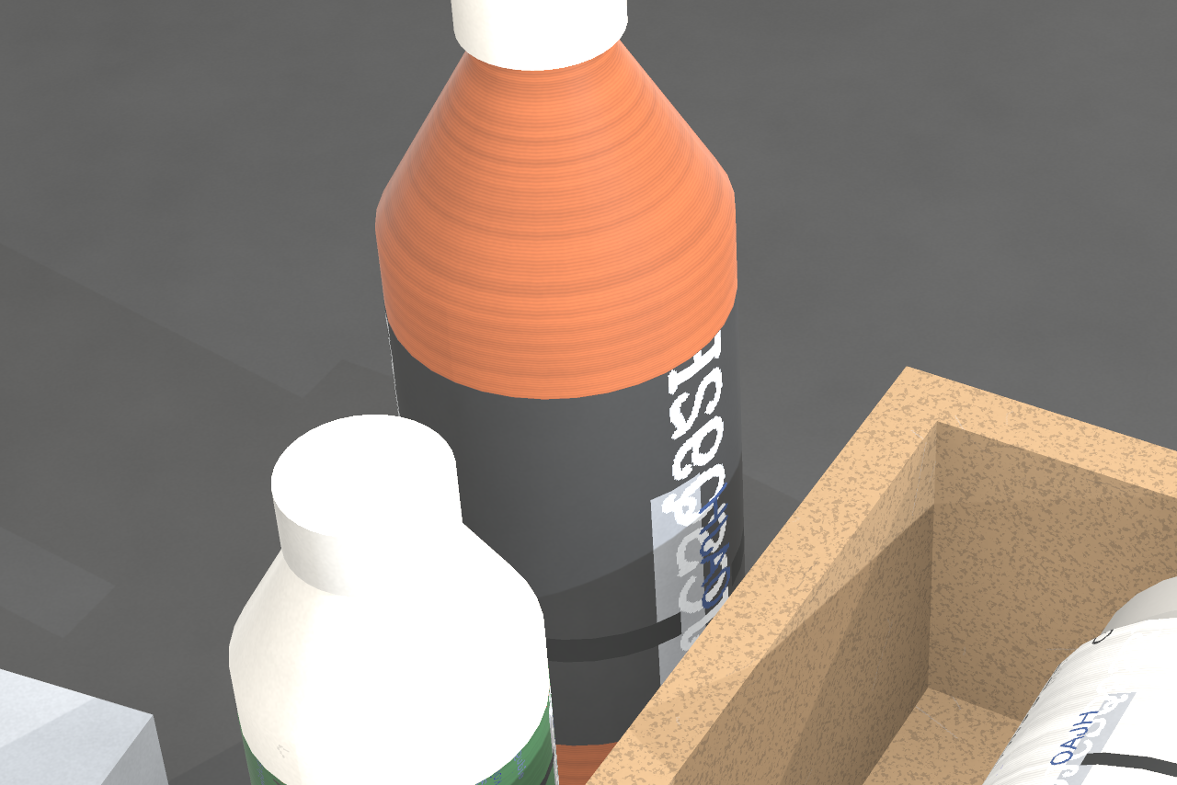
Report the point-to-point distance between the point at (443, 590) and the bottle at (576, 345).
5.5 cm
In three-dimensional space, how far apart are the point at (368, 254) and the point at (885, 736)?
21.3 cm
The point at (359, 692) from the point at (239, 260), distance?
27.0 cm
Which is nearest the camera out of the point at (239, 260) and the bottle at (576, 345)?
the bottle at (576, 345)
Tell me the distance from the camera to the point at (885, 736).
56.1 cm
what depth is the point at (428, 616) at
45.6 cm
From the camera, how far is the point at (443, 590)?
45.7 cm
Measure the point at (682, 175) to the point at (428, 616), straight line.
9.4 cm
